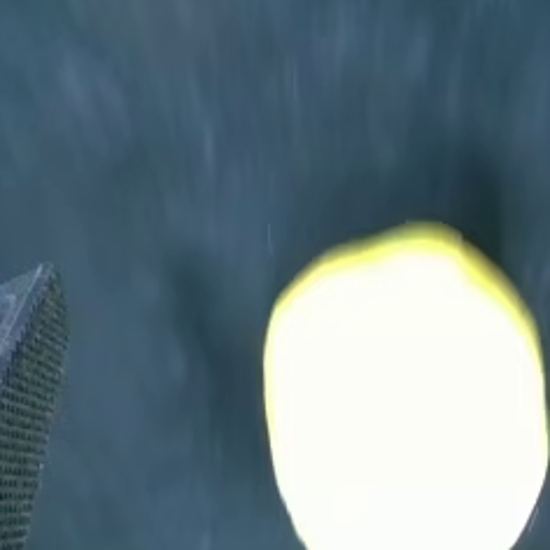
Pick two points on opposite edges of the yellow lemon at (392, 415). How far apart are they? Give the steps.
Physical size ~ 5.6 cm
Opposite edges: (268, 432), (543, 395)
Apparent size = sqrt((543 - 268)**2 + (432 - 395)**2) = 277 px
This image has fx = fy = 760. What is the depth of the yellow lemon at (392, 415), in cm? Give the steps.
Depth = focal length * physical size / apparent size = 760 * 5.6 / 277 = 15.4 cm
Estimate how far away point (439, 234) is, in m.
0.184
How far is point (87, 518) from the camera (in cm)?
20.2
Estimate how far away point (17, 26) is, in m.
0.155
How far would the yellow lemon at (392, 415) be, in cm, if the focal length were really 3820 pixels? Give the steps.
Depth = focal length * physical size / apparent size = 3820 * 5.6 / 277 = 77.2 cm
